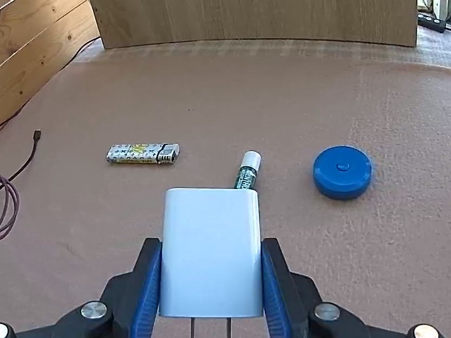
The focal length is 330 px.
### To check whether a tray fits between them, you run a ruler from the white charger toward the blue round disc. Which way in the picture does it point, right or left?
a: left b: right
b: right

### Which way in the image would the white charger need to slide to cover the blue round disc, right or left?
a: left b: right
b: right

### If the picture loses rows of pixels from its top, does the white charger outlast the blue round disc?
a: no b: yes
b: yes

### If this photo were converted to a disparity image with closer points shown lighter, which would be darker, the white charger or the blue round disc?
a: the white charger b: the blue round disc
b: the blue round disc

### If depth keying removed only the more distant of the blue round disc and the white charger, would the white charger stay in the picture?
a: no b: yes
b: yes

